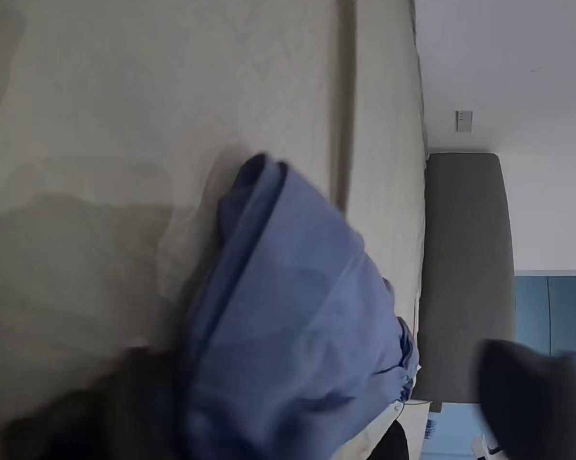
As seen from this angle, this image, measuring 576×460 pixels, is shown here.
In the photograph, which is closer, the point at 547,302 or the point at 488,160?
the point at 488,160

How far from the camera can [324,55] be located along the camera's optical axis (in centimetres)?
17.4

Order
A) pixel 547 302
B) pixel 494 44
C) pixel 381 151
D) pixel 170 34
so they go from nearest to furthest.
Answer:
pixel 170 34 → pixel 381 151 → pixel 494 44 → pixel 547 302

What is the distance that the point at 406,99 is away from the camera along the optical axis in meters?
0.589

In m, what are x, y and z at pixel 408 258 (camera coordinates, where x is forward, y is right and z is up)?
(0.632, 0.297, -0.073)

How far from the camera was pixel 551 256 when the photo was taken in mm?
1004

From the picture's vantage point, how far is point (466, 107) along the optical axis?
1.210 metres

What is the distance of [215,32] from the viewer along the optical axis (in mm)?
90

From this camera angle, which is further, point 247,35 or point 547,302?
point 547,302

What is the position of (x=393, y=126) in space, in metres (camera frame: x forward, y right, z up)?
(0.422, 0.175, 0.180)

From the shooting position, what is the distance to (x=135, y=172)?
0.245ft

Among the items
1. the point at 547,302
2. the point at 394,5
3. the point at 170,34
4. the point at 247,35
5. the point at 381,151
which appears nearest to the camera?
the point at 170,34

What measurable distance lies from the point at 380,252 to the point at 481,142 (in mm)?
1628

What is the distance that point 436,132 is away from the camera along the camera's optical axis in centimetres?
147.1

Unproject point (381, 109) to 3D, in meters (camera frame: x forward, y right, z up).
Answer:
(0.335, 0.122, 0.168)

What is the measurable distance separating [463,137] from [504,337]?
4.043 ft

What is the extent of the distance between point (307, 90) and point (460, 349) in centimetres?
130.0

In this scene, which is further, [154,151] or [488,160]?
[488,160]

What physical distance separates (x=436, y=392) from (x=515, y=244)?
3.027 feet

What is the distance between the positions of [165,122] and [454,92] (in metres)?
1.597

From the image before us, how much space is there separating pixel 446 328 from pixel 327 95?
1270mm

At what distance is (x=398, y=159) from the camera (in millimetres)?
473

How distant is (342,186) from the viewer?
213mm
